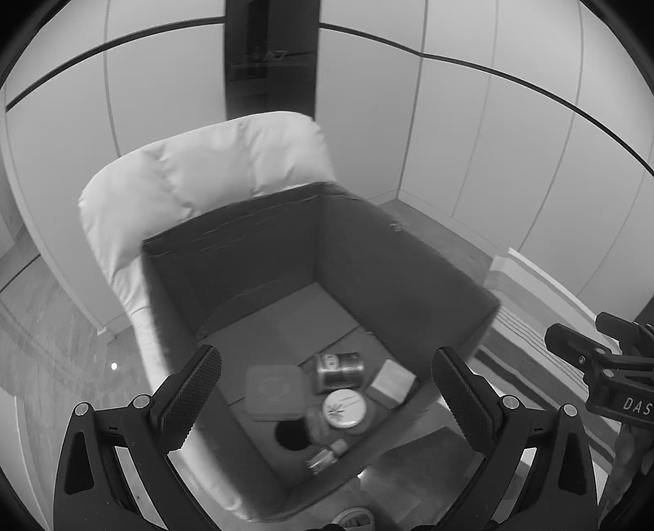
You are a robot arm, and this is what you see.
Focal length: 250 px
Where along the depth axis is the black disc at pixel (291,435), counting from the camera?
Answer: About 28.6 centimeters
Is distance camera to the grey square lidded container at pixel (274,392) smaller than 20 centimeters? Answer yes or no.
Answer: No
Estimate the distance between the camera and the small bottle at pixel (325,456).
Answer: About 26.1 centimeters
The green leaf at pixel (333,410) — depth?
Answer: About 29.7 centimeters
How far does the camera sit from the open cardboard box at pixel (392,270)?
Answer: About 32.4 centimeters
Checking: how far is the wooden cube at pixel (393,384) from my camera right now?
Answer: About 31.7 centimeters
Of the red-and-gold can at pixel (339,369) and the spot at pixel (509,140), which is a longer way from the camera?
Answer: The spot at pixel (509,140)
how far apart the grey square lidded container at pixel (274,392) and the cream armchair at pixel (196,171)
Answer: About 38.4 centimeters
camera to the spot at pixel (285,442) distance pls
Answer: About 27.9 centimeters
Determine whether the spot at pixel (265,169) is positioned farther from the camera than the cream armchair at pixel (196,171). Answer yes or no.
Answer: Yes
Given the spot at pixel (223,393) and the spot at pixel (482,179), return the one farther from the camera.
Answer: The spot at pixel (482,179)
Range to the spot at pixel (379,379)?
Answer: About 32.0 centimeters
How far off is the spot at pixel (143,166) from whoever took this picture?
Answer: About 30.7 centimeters
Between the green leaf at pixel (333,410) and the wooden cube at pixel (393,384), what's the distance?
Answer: About 9.1 centimeters
